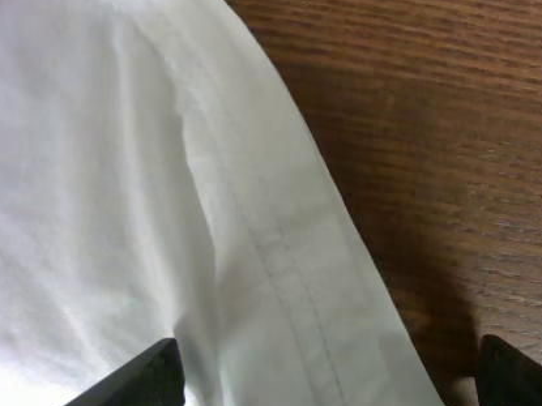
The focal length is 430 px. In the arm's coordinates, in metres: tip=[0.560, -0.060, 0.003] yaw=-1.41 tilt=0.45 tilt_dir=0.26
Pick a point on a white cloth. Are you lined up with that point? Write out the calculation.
White cloth: pixel (132, 221)
Spot straight below the gripper: (330, 352)
Offset right in the picture ≈ -0.048 m
Offset up in the picture ≈ 0.030 m
Picture right, in the arm's axes = (cos(yaw), sin(yaw)) = (cos(-1.41), sin(-1.41)) = (0.160, -0.987)
Picture up, in the arm's axes = (-sin(yaw), cos(yaw)) = (0.987, 0.160)
Move = offset right × picture right + offset up × picture up = -0.048 × (0.160, -0.987) + 0.030 × (0.987, 0.160) = (0.022, 0.052) m
New position = tip + move = (0.560, -0.060) + (0.022, 0.052) = (0.582, -0.008) m
Distance to move = √(0.022² + 0.052²) = 0.056 m
Lined up (within 0.02 m)? 0.056 ≥ 0.02, so no
